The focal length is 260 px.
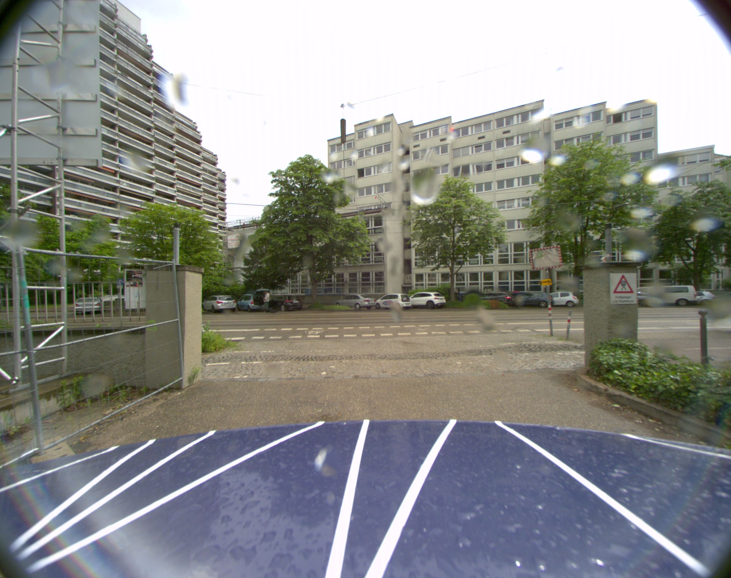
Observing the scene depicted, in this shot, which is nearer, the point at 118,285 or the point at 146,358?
the point at 146,358

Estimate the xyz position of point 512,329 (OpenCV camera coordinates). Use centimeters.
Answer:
(649, 166, 1144)

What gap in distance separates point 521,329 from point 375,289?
72.1ft

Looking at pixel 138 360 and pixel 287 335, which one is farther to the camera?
pixel 287 335

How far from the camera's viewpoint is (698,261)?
27.5 metres

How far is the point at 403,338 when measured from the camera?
10.1 metres

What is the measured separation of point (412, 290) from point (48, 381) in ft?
120

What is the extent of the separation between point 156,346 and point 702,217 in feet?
138

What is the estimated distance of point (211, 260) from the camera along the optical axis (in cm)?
2308

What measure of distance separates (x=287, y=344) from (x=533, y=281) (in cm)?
3405

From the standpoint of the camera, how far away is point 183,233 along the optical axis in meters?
26.3

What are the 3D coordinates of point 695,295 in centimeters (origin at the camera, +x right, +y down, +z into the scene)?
(3027, 29, 2367)

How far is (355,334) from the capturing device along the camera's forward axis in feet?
35.2

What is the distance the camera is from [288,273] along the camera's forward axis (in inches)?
1063

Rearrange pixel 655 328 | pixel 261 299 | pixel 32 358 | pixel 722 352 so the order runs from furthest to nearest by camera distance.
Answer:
pixel 261 299, pixel 655 328, pixel 722 352, pixel 32 358

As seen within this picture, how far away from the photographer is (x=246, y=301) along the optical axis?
22836 millimetres

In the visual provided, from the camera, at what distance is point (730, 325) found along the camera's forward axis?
16.1ft

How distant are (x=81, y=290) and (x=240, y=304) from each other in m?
32.5

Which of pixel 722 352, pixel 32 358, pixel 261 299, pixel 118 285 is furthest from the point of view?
pixel 118 285

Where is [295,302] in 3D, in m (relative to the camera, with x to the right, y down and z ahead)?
(-6.25, 0.89, 22.39)

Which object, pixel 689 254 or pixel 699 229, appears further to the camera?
pixel 689 254

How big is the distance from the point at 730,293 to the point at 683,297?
29731 mm

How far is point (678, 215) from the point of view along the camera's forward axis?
25388 millimetres
